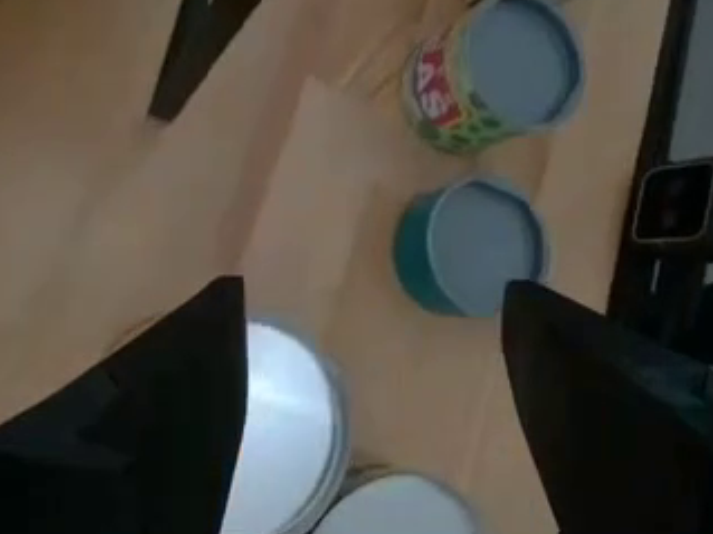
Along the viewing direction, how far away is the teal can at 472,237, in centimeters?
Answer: 33.1 centimeters.
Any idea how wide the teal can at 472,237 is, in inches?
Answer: 2.9 inches.
